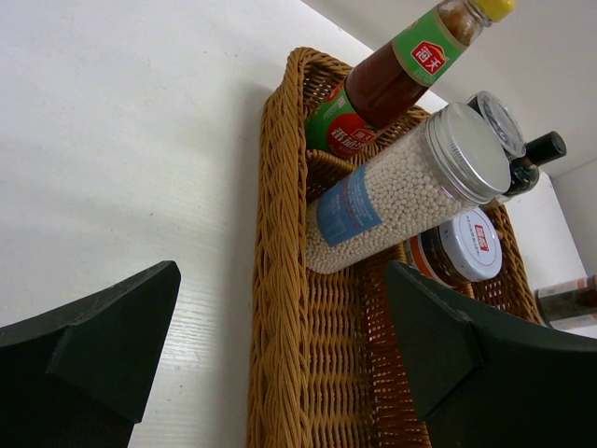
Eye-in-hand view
Input: If you measured from the camera, would the point at (282,292) or the point at (473,323) be closer?
A. the point at (473,323)
B. the point at (282,292)
Output: A
Input: If you measured from the camera, would the point at (214,55) or the point at (359,221) be closer?
A. the point at (359,221)
B. the point at (214,55)
Output: A
Input: If you measured from the camera, would the point at (461,213) or the point at (81,322) be closer?
A. the point at (461,213)
B. the point at (81,322)
Output: B
